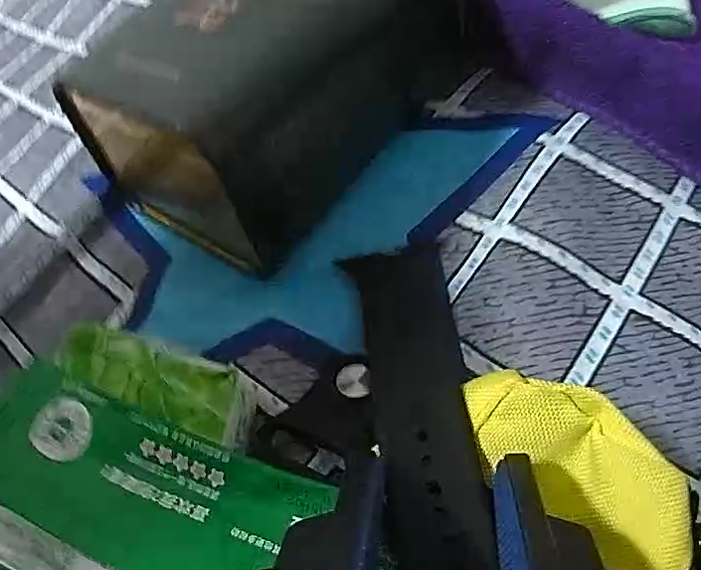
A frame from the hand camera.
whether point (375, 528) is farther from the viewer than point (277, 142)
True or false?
False
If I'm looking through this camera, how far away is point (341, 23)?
0.155 m or so.
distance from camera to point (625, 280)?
Depth: 0.159 m.
